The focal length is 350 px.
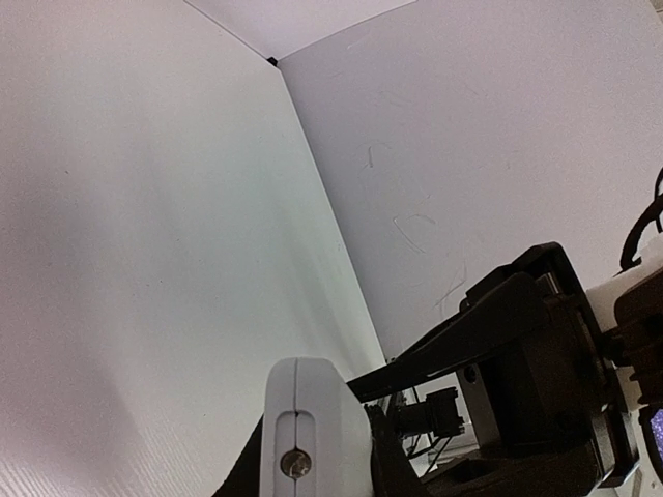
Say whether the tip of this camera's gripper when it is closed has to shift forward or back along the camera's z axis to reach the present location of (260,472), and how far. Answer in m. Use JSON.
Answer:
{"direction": "back", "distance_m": 0.032}

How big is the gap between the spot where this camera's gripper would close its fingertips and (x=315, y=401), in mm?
39

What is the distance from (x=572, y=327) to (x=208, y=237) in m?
0.292

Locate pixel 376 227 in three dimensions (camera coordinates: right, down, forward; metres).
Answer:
(0.116, -0.034, 0.739)

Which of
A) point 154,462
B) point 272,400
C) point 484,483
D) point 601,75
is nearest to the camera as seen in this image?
point 272,400

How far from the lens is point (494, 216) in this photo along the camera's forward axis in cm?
66.9

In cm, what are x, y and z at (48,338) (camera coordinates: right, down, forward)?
(-14.7, 5.1, 14.5)

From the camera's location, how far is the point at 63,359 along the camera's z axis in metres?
0.149

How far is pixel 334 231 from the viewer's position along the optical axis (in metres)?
0.698

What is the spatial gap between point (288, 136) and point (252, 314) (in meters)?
0.398

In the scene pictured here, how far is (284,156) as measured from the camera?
0.574 meters

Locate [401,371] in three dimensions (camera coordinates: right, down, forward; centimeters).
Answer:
(2.4, 3.9, 10.1)

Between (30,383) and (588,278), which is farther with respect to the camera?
(588,278)

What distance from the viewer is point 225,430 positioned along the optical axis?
24.4cm

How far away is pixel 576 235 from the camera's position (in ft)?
2.025

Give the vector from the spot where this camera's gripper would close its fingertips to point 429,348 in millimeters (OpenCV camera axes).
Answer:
(34, -20, 10)

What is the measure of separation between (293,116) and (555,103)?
56.8 centimetres

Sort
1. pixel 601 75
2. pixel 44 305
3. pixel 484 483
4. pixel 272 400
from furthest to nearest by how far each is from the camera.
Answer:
1. pixel 601 75
2. pixel 44 305
3. pixel 484 483
4. pixel 272 400

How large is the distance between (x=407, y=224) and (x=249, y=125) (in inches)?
15.44

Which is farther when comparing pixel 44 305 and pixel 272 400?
pixel 44 305

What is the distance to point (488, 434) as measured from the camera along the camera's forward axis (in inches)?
4.93

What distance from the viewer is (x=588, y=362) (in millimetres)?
96

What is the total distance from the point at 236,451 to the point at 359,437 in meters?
0.232

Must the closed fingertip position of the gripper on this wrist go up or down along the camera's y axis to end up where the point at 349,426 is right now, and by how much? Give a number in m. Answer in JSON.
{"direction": "up", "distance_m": 0.017}

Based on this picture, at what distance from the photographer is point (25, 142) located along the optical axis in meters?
0.158

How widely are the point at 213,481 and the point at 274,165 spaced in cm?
42.9

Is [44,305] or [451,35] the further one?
[451,35]
